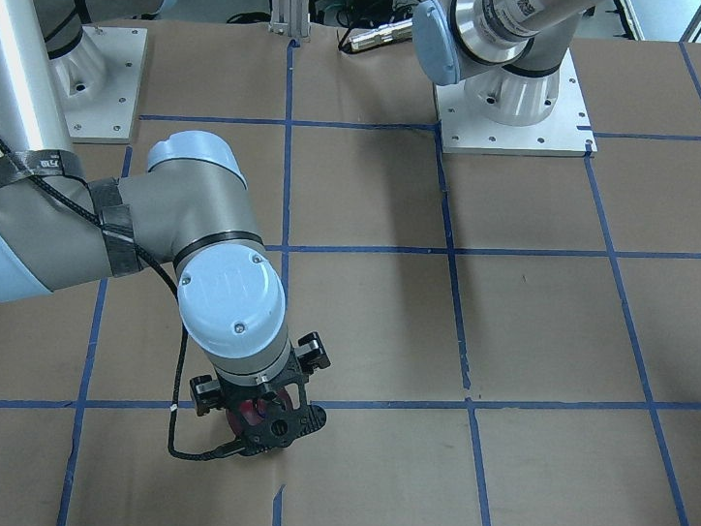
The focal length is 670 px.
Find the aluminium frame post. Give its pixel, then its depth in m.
(289, 5), 1.145 m
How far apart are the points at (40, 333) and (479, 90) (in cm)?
76.0
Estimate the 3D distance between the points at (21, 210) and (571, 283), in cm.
73.7
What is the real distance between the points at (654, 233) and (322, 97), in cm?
56.6
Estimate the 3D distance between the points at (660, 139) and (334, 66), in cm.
55.6
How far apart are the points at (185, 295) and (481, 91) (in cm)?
77.2
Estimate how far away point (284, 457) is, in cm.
81.7
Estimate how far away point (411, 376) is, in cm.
87.9
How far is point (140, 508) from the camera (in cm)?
78.1
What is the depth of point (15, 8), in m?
0.52
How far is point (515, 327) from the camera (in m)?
0.92
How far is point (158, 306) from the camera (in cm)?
91.3
